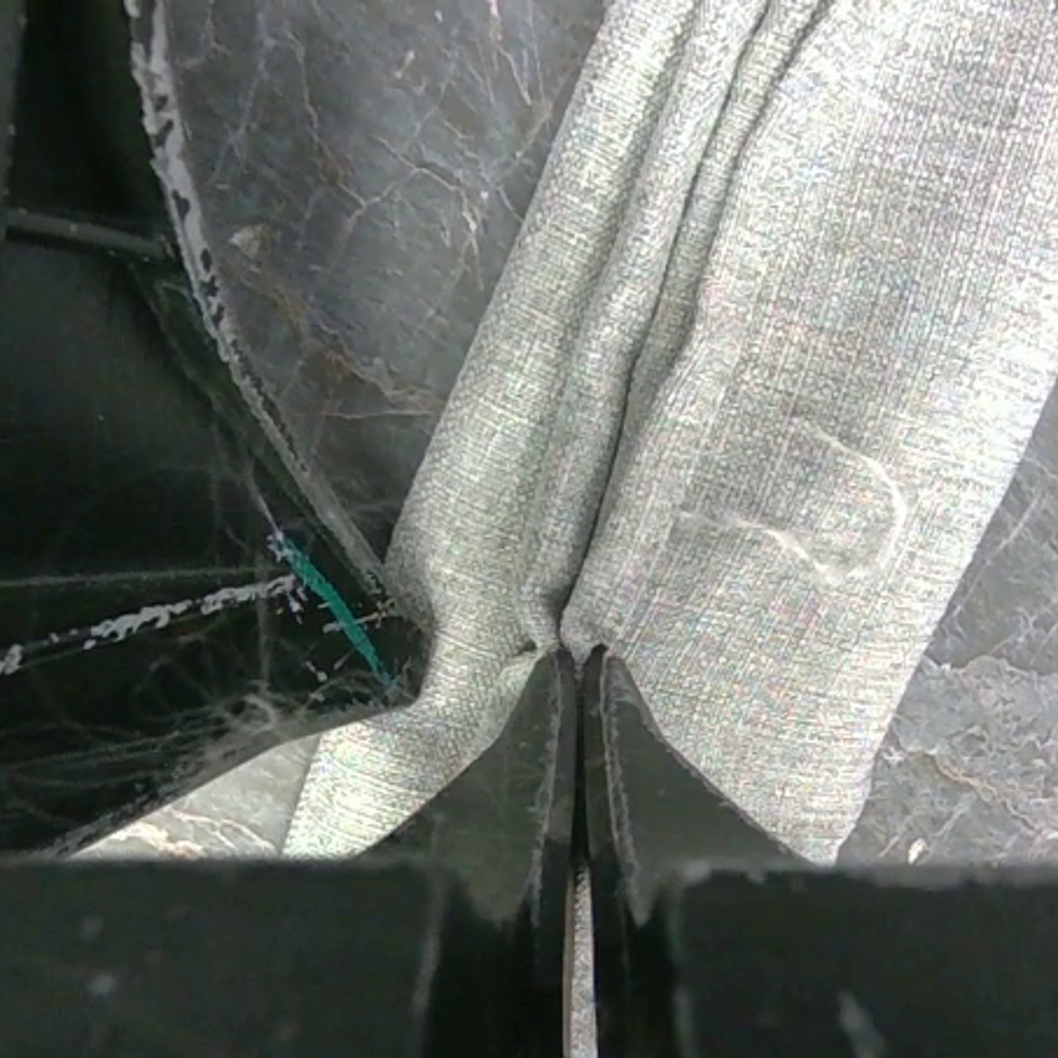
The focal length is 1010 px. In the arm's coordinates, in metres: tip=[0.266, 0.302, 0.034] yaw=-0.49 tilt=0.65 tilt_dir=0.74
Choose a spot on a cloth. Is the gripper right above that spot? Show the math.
Cloth: at (844, 185)
Spot straight below the gripper: (550, 622)
Error right in the image ≈ 0.042 m
Error up in the image ≈ 0.070 m
Image right, in the arm's axes = (cos(yaw), sin(yaw)) = (cos(-0.49), sin(-0.49)) = (0.882, -0.471)
Image up, in the arm's axes = (-sin(yaw), cos(yaw)) = (0.471, 0.882)
Move = error right × image right + error up × image up = 0.042 × (0.882, -0.471) + 0.070 × (0.471, 0.882) = (0.070, 0.042) m
Target = tip + move = (0.266, 0.302) + (0.070, 0.042) = (0.336, 0.344) m
Length of the move = √(0.070² + 0.042²) = 0.082 m
Lined up (within 0.02 m)? 0.082 ≥ 0.02, so no
